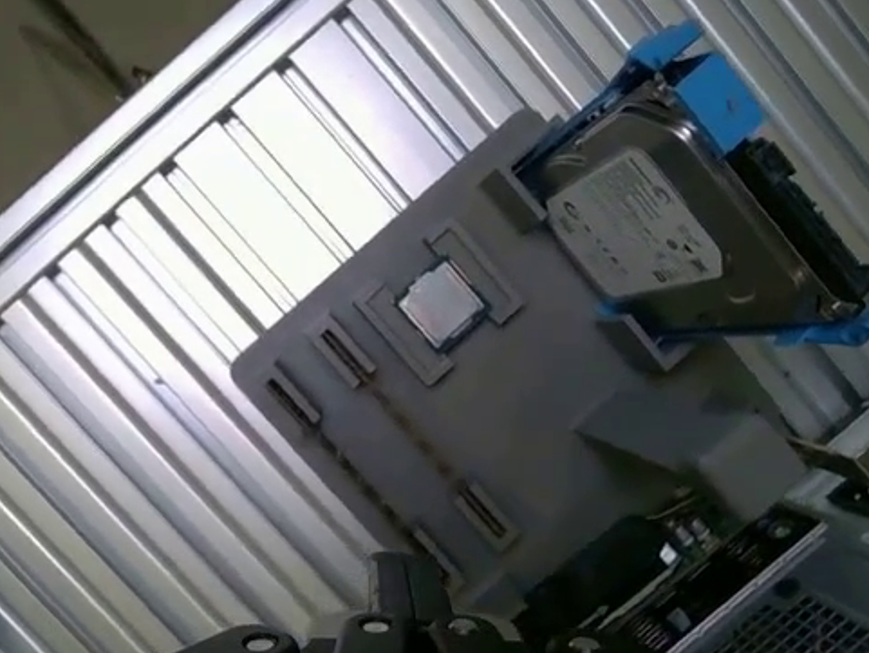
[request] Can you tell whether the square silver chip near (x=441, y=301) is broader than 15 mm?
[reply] yes
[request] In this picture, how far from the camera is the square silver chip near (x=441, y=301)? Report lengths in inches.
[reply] about 13.9 in
